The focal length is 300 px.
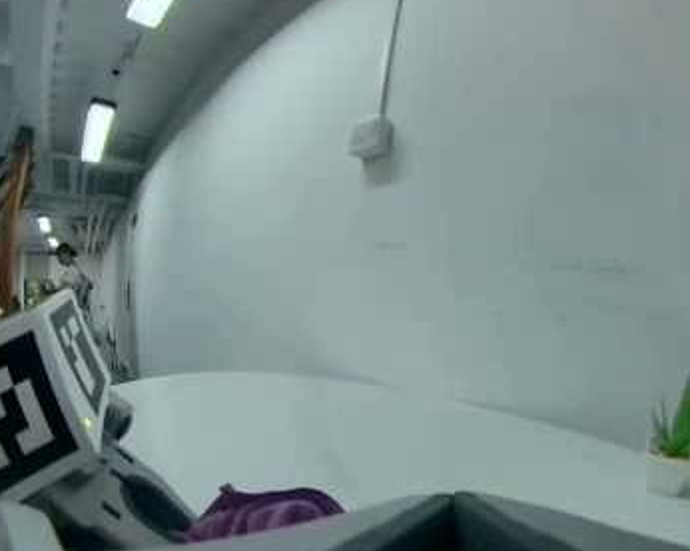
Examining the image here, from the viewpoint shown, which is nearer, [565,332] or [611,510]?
[611,510]

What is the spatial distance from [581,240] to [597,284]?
0.079 metres

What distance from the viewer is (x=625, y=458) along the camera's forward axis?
21.8cm

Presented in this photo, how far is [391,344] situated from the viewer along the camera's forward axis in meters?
0.647

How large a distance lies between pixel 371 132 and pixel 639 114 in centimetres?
54.9

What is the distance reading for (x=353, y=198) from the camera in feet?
2.571

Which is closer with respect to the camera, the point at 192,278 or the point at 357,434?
the point at 357,434

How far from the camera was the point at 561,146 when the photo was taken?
430 millimetres

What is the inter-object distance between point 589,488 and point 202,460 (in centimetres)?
46.5

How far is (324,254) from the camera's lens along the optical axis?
2.763 feet

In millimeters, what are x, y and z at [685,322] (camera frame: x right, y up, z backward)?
(478, -40, -248)

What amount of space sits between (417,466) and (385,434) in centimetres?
10.4

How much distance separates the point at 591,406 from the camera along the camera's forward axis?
332 mm

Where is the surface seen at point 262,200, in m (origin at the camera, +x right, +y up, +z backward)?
(-0.294, 0.263, -1.131)

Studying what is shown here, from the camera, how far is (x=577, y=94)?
0.417m

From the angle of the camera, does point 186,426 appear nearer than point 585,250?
No

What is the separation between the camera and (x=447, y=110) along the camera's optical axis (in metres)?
0.615
